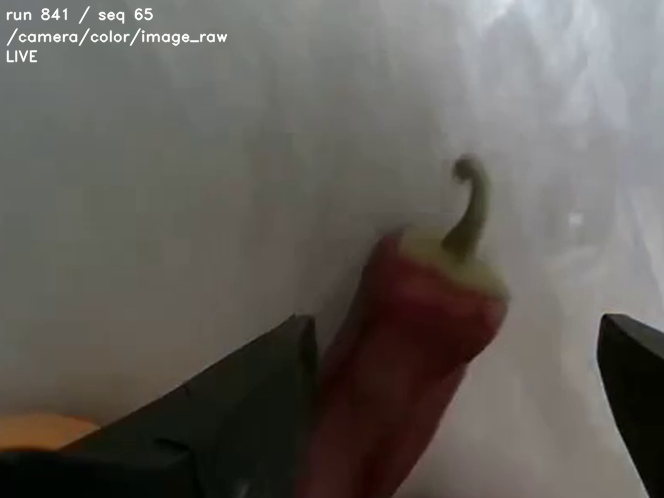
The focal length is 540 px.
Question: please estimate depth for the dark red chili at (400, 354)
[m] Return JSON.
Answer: {"result_m": 0.116}

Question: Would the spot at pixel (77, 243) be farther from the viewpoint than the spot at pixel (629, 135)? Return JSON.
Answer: {"result": true}

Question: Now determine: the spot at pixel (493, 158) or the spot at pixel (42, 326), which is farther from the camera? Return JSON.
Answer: {"result": "spot at pixel (42, 326)"}

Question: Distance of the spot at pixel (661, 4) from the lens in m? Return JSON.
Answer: {"result_m": 0.115}

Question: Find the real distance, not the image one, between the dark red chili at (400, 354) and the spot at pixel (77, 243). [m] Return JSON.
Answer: {"result_m": 0.092}

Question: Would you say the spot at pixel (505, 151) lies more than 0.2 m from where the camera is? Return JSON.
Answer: {"result": false}

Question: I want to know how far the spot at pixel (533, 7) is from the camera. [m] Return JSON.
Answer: {"result_m": 0.120}

